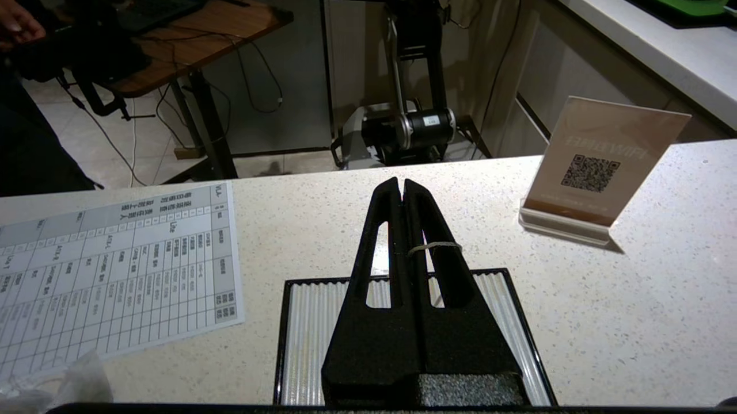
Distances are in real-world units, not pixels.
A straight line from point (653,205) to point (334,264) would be 40.1 centimetres long.
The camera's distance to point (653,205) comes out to 46.4 centimetres.
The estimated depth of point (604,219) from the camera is 42.5 centimetres.
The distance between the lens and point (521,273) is 39.8 centimetres.
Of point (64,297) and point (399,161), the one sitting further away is point (399,161).
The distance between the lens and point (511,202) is 46.8 centimetres.
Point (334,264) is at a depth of 40.7 centimetres.
